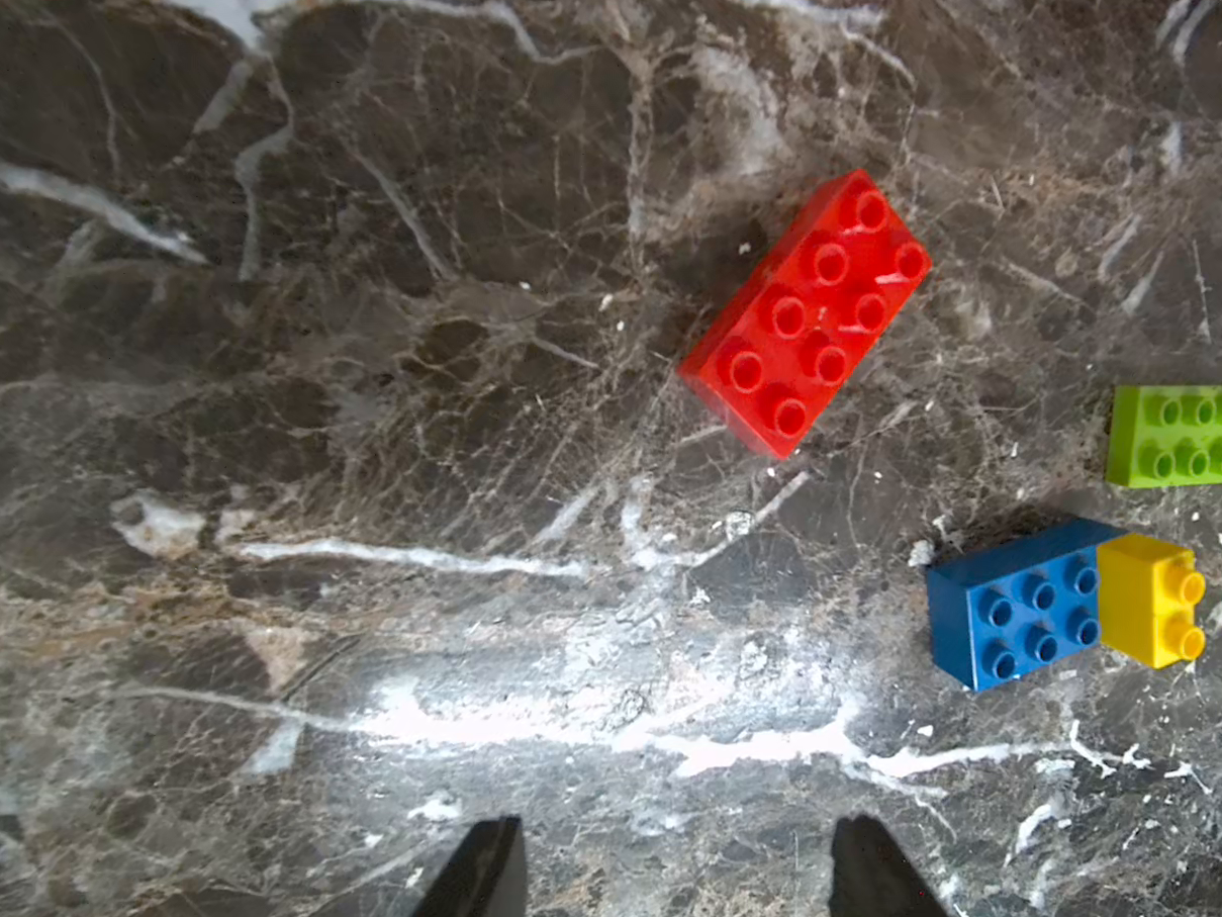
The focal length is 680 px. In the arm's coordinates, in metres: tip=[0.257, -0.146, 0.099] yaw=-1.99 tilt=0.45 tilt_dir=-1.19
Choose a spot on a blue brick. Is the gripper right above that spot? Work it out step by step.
Blue brick: pixel (1017, 599)
Where the gripper would land: (566, 618)
Error right in the image ≈ 0.133 m
Error up in the image ≈ -0.003 m
Image right, in the arm's axes = (cos(yaw), sin(yaw)) = (cos(-1.99), sin(-1.99)) = (-0.407, -0.913)
Image up, in the arm's axes = (-sin(yaw), cos(yaw)) = (0.913, -0.407)
Move = error right · image right + error up · image up = 0.133 · (-0.407, -0.913) + (-0.003) · (0.913, -0.407) = (-0.057, -0.120) m
Goal = tip + move = (0.257, -0.146) + (-0.057, -0.120) = (0.200, -0.266) m
Distance to move = √((-0.057)² + (-0.120)²) = 0.133 m
Lined up (within 0.02 m)? 0.133 ≥ 0.02, so no
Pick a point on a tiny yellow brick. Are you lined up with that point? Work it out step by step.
Tiny yellow brick: pixel (1151, 581)
Where the gripper would land: (566, 618)
Error right in the image ≈ 0.162 m
Error up in the image ≈ 0.004 m
Image right, in the arm's axes = (cos(yaw), sin(yaw)) = (cos(-1.99), sin(-1.99)) = (-0.407, -0.913)
Image up, in the arm's axes = (-sin(yaw), cos(yaw)) = (0.913, -0.407)
Move = error right · image right + error up · image up = 0.162 · (-0.407, -0.913) + 0.004 · (0.913, -0.407) = (-0.062, -0.150) m
Goal = tip + move = (0.257, -0.146) + (-0.062, -0.150) = (0.195, -0.296) m
Distance to move = √((-0.062)² + (-0.150)²) = 0.162 m
Lined up (within 0.02 m)? 0.162 ≥ 0.02, so no
